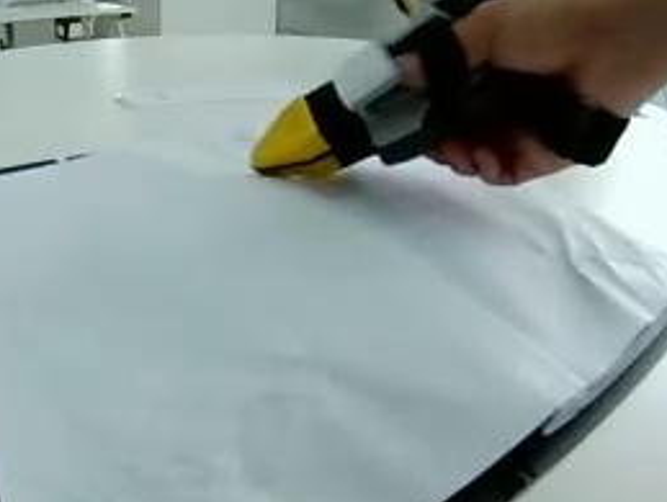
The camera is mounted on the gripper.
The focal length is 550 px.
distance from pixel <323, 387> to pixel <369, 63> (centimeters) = 16.1
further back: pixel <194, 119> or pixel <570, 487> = pixel <194, 119>
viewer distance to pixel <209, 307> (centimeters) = 19.6
